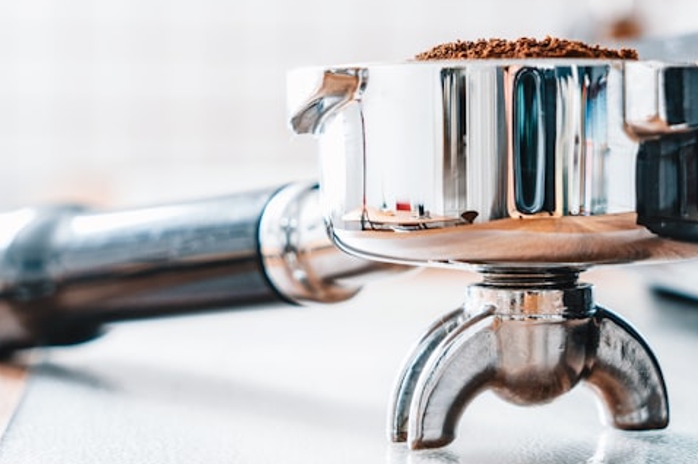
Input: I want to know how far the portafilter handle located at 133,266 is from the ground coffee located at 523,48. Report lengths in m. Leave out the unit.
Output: 0.116
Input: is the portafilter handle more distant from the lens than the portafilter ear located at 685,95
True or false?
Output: True.
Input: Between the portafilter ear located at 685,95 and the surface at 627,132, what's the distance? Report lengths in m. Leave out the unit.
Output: 0.010
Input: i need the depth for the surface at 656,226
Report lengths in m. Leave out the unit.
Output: 0.312
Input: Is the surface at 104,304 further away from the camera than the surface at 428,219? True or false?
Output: True.
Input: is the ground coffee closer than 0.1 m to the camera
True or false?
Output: False.
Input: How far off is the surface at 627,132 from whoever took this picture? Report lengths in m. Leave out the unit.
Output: 0.307
